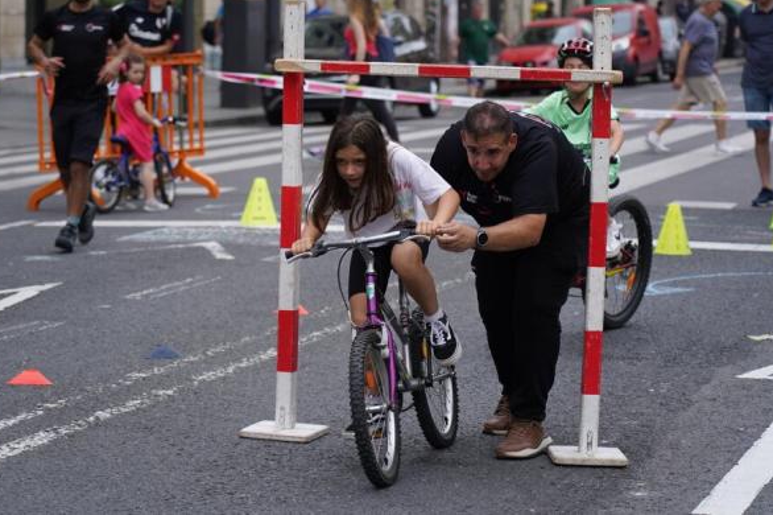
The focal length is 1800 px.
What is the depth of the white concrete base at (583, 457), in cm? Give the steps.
Opposite edges: (548, 456), (627, 458)
Actual size ~ 28.4 cm
Size in pixels = sqrt((627 - 548)**2 + (458 - 456)**2) = 79 px
Depth = focal length * actual size / size in pixels = 1800 * 28.4 / 79 = 647.1 cm
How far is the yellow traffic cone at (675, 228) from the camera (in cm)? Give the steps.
Opposite edges: (673, 202), (673, 256)
Actual size ~ 35.6 cm
Size in pixels = 256 - 202 = 54 px
Depth = focal length * actual size / size in pixels = 1800 * 35.6 / 54 = 1186.7 cm
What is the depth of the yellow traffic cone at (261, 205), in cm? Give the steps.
Opposite edges: (258, 176), (258, 227)
Actual size ~ 37.4 cm
Size in pixels = 227 - 176 = 51 px
Depth = focal length * actual size / size in pixels = 1800 * 37.4 / 51 = 1320.0 cm
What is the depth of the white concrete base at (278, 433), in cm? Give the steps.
Opposite edges: (242, 429), (325, 434)
Actual size ~ 31.2 cm
Size in pixels = sqrt((325 - 242)**2 + (434 - 429)**2) = 83 px
Depth = focal length * actual size / size in pixels = 1800 * 31.2 / 83 = 676.6 cm
